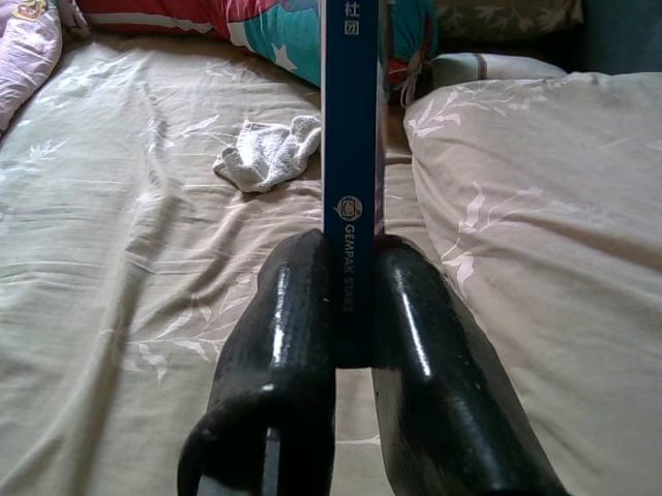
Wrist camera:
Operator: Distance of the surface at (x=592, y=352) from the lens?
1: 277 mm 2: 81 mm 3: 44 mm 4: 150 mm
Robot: 1
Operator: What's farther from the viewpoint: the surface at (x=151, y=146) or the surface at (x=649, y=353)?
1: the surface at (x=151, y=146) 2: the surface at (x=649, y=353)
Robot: 1
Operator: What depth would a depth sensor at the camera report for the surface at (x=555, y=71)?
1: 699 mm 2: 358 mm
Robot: 1
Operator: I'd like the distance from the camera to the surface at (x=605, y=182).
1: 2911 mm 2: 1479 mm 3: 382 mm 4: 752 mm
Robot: 3
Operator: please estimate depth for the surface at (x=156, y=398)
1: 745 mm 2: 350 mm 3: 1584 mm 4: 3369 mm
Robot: 2
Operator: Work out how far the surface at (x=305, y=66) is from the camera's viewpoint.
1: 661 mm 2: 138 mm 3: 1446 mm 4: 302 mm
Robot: 1
